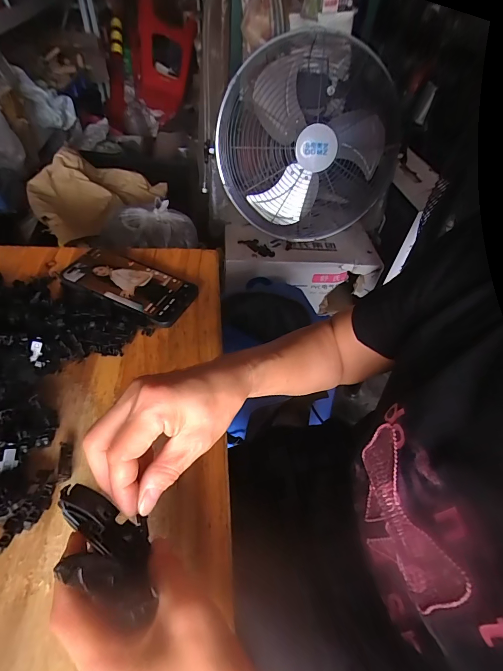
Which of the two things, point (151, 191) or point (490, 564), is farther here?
point (151, 191)

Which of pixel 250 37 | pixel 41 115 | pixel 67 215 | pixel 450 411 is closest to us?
pixel 450 411

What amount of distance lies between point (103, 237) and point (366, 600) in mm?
850

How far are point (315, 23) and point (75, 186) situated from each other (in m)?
0.718

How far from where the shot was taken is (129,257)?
0.473 meters

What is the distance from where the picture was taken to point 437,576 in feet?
0.707

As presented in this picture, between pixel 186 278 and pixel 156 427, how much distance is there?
0.286 m

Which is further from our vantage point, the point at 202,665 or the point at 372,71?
the point at 372,71

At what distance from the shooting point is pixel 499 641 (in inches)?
7.06

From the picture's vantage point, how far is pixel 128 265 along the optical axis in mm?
460

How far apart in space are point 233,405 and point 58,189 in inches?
39.78

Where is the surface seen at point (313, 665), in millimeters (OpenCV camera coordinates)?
(53, 282, 294)

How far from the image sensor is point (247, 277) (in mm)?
916

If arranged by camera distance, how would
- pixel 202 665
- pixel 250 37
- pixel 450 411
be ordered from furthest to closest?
pixel 250 37 > pixel 450 411 > pixel 202 665

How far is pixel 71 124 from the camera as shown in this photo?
67.77 inches

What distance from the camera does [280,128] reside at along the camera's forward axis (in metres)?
0.777

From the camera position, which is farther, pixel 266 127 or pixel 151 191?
pixel 151 191

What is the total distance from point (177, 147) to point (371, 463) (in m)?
2.408

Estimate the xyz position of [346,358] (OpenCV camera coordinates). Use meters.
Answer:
(0.105, 0.026, 0.382)

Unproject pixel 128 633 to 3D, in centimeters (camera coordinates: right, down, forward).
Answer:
(-6.2, 15.0, 17.3)

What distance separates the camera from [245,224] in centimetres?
98.6

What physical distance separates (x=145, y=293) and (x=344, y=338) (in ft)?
0.813

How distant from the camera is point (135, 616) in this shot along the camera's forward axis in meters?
0.178
